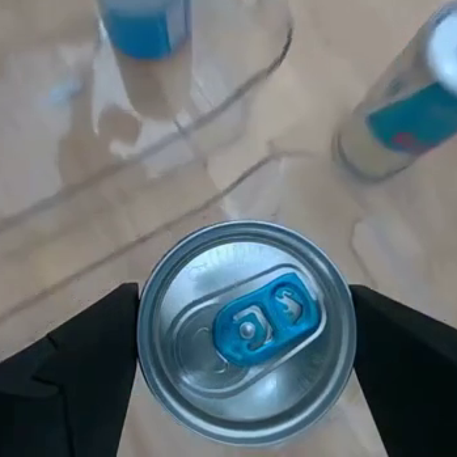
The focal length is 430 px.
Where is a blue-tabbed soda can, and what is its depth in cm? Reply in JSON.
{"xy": [146, 11], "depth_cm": 26.3}
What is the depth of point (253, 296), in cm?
9.6
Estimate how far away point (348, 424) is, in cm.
28.3
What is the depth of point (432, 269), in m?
0.301
